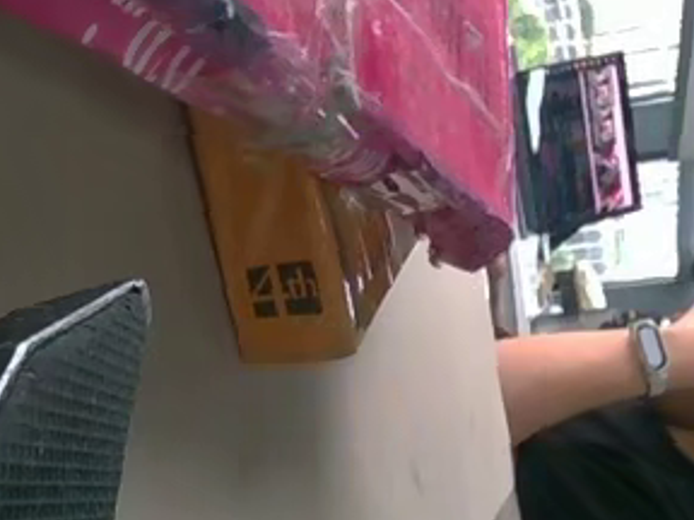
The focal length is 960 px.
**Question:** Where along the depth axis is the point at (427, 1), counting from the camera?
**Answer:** 8.5 in

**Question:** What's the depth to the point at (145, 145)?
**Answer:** 7.6 in

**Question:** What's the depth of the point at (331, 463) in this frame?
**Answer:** 11.1 in

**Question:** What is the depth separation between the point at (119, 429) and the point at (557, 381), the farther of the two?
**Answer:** 30.7 in

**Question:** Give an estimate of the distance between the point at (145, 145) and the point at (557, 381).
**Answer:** 28.9 in

